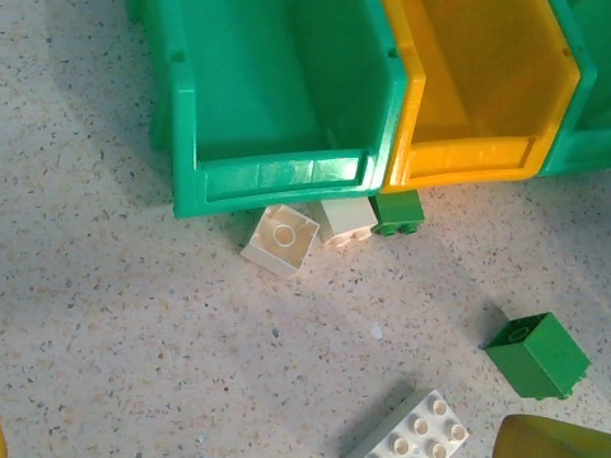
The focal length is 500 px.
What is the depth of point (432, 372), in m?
0.296
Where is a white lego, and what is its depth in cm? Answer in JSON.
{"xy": [409, 451], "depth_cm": 25.4}
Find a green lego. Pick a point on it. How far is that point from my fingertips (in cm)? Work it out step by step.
Where the fingertips would meet: at (247, 440), depth ≈ 9.3 cm
Green lego: at (536, 354), depth ≈ 28.2 cm
Forward = object depth - fingertip depth = 28.2 - 9.3 = 18.9 cm
Right of the fingertips ≈ 16.9 cm
Down from the fingertips ≈ 2.1 cm
Distance = √(forward² + right² + down²) = √(18.9² + 16.9² + 2.1²) = 25.4 cm
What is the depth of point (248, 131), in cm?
30.6
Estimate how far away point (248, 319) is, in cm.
27.5
